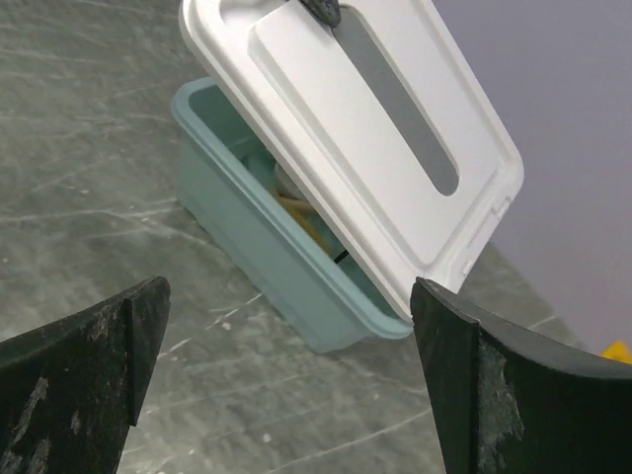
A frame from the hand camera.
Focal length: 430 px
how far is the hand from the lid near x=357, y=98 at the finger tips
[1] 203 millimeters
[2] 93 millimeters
1
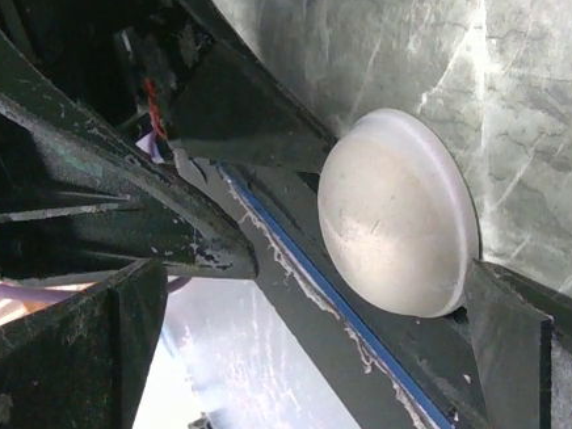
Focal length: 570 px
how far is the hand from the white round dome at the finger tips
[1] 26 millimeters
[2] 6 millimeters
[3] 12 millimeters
1
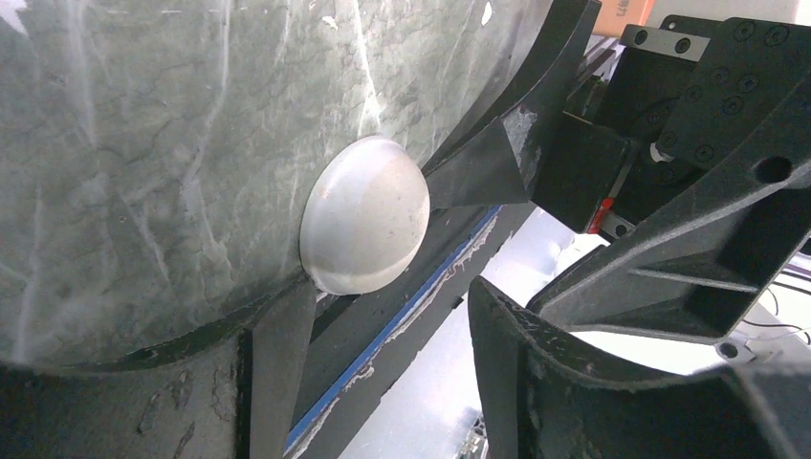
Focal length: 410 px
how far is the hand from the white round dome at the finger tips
22 millimeters
